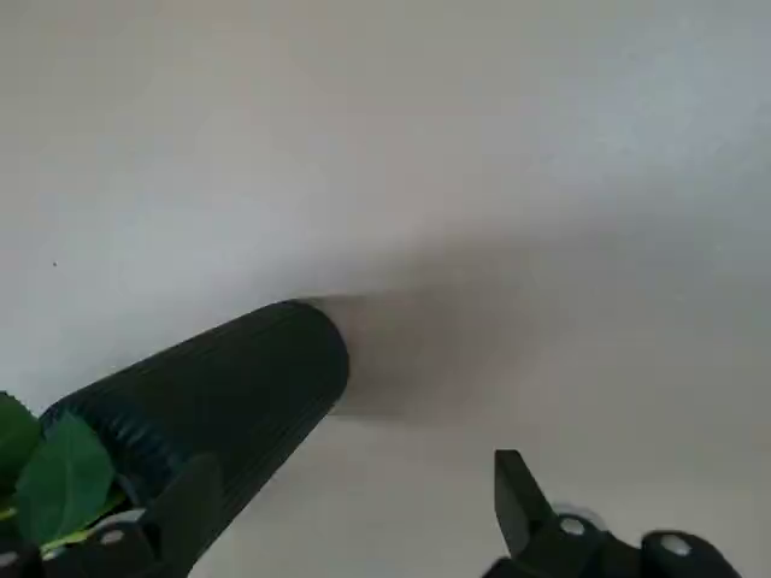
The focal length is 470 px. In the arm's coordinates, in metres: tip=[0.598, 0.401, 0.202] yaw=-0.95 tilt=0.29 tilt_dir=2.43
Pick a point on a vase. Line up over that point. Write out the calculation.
Vase: at (229, 393)
Spot straight below the gripper: (449, 320)
Offset right in the image ≈ -0.092 m
Offset up in the image ≈ -0.012 m
Image right, in the arm's axes = (cos(yaw), sin(yaw)) = (cos(-0.95), sin(-0.95)) = (0.582, -0.813)
Image up, in the arm's axes = (-sin(yaw), cos(yaw)) = (0.813, 0.582)
Move = offset right · image right + offset up · image up = -0.092 · (0.582, -0.813) + (-0.012) · (0.813, 0.582) = (-0.063, 0.068) m
Goal = tip + move = (0.598, 0.401) + (-0.063, 0.068) = (0.535, 0.469) m
Distance to move = √((-0.063)² + 0.068²) = 0.093 m
Lined up to begin with (within 0.02 m)? 0.093 ≥ 0.02, so no
